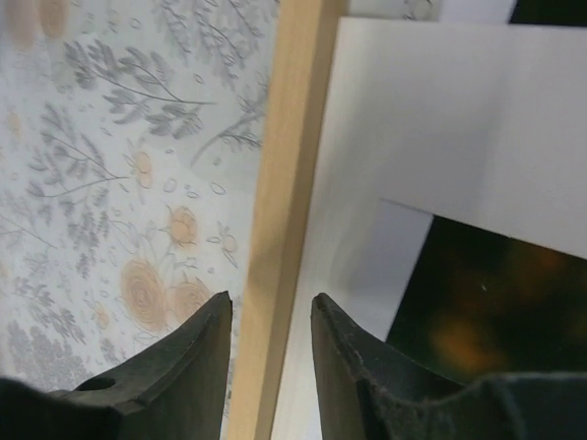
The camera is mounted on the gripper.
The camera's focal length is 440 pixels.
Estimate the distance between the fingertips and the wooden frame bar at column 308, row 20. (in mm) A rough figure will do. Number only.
90

